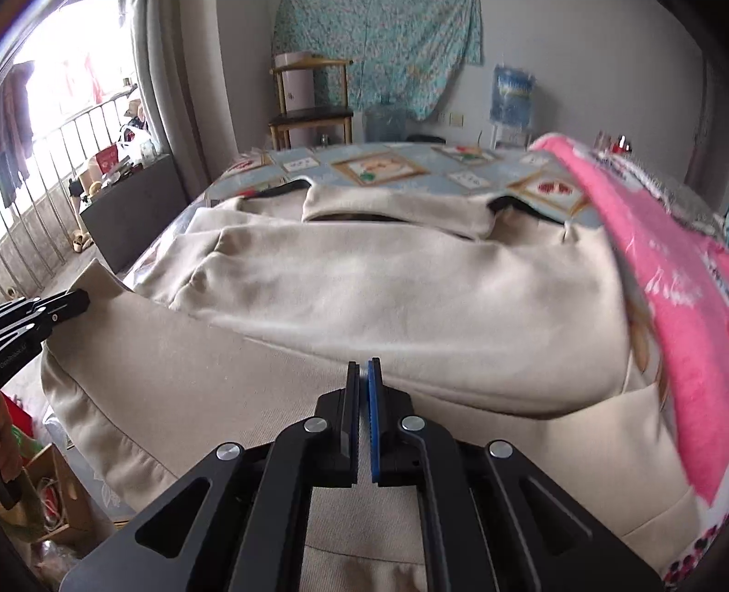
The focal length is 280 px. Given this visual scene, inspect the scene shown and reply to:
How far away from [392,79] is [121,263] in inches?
75.40

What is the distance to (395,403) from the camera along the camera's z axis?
0.10 m

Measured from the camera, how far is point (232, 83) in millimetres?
1131

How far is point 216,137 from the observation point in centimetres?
133.6

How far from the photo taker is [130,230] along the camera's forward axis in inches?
40.18

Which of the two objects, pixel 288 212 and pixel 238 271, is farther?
pixel 288 212

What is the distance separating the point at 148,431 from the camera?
0.356 feet

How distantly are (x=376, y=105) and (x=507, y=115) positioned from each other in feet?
2.67

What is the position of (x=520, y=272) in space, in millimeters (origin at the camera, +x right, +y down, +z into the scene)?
(130, -20, 211)

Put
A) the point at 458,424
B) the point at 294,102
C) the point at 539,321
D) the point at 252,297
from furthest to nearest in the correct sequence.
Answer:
the point at 294,102 → the point at 252,297 → the point at 539,321 → the point at 458,424

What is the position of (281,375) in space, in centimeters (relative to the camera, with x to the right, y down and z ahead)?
(-4.2, 4.0, 13.6)

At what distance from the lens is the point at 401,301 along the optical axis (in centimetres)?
20.3

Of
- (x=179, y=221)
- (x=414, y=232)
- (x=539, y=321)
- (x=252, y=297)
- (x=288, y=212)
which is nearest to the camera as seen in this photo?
(x=539, y=321)

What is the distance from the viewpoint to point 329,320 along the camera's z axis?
0.636 feet

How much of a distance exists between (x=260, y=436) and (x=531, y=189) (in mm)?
467

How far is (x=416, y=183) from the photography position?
39.0 cm

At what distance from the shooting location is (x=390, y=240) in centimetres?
24.7

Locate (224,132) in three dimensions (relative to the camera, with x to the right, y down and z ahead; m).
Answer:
(-0.820, -0.965, 1.312)

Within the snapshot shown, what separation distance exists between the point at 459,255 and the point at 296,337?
146 millimetres

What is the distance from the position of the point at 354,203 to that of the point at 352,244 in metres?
0.05

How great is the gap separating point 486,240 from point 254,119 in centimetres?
174.7

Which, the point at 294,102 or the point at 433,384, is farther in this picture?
the point at 294,102
